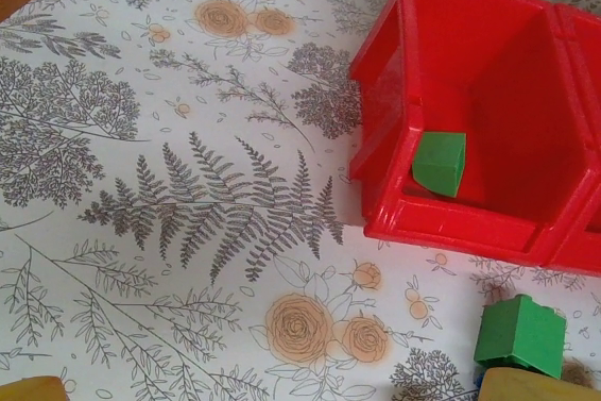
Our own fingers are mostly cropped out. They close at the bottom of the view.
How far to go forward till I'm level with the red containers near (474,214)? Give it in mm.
Roughly 153 mm.

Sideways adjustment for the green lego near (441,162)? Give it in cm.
11 cm to the right.

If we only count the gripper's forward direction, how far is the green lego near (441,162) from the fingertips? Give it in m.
Roughly 0.20 m.

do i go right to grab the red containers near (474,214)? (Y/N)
Y.

